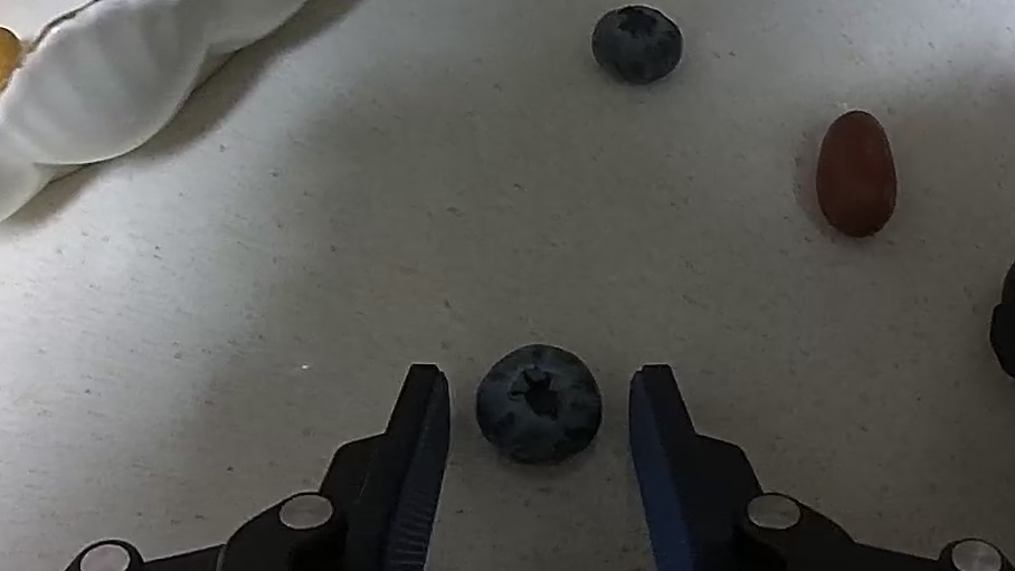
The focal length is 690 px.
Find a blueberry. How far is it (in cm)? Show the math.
Position in the image: (538, 403)
Endpoints: (475, 405), (601, 405)
Span in the image = 601 - 475 = 126 px
True span ≈ 2.2 cm
Distance = focal length * true span / span in the image = 690 * 2.2 / 126 = 12.0 cm
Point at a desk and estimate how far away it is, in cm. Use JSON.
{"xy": [211, 345], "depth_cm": 13.9}
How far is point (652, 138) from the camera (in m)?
0.164
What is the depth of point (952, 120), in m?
0.166
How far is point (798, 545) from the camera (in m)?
0.068
